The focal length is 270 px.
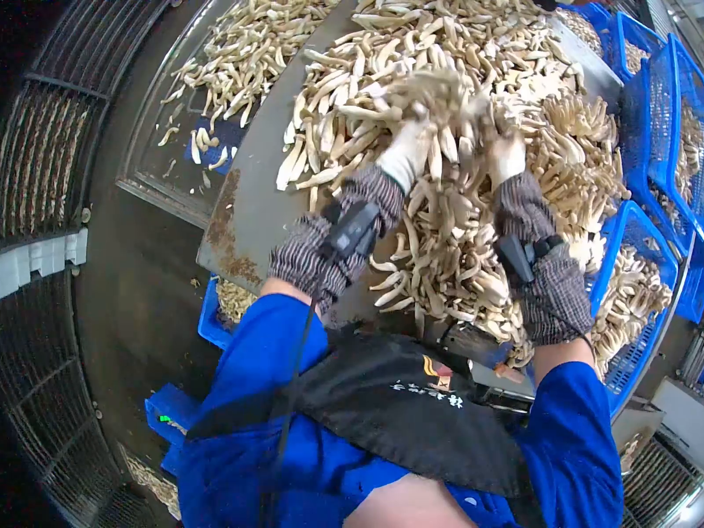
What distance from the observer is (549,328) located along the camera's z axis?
0.906 feet

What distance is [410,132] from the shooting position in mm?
348

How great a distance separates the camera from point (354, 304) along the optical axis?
578 millimetres

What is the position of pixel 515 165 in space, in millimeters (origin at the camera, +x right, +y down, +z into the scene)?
(239, -149, 328)

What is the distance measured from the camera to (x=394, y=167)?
36.2cm

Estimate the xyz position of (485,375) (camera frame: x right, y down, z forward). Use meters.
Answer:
(0.340, 0.294, 0.599)

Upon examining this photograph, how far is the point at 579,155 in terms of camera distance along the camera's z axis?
13.84 inches

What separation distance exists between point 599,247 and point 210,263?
870 mm

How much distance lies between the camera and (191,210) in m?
0.729

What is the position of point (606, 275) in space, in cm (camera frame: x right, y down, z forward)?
(52.7, 2.6, 37.5)

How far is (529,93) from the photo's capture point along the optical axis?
0.462 metres

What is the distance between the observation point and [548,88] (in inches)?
17.97

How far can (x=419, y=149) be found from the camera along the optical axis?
1.159ft
